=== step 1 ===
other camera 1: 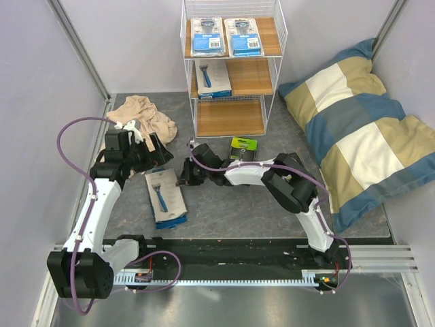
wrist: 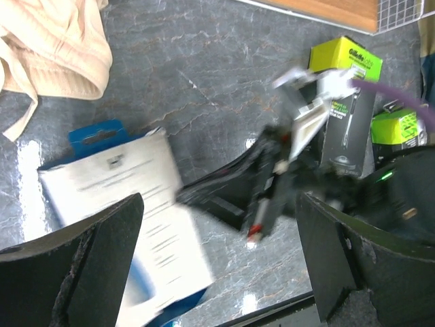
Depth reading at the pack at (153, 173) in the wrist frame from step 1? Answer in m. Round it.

0.27 meters

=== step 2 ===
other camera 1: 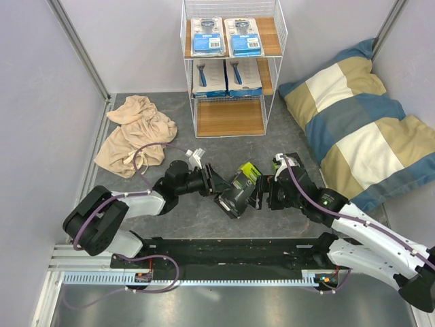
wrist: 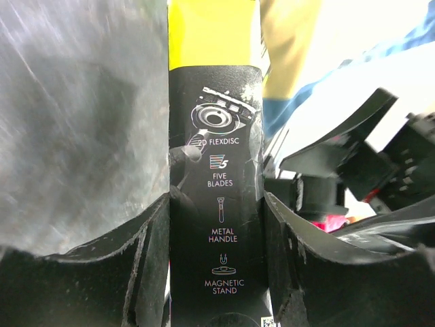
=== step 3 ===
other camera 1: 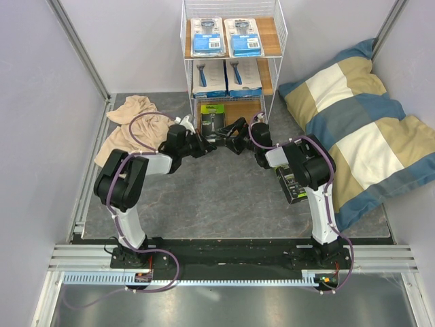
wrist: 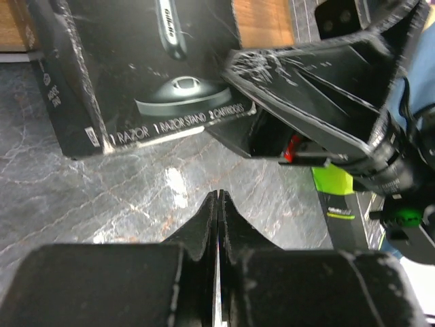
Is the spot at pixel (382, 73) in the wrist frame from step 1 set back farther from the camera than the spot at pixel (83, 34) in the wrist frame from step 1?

yes

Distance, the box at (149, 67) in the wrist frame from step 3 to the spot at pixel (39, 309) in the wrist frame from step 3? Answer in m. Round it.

0.10 meters

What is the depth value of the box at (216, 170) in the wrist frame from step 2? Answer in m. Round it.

0.13 meters

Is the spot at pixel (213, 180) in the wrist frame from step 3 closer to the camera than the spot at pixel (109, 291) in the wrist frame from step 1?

no

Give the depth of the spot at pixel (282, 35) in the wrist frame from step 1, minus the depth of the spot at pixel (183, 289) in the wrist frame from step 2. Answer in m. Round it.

0.25 meters

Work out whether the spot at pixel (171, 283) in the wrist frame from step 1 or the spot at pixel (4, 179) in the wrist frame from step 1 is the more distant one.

the spot at pixel (171, 283) in the wrist frame from step 1

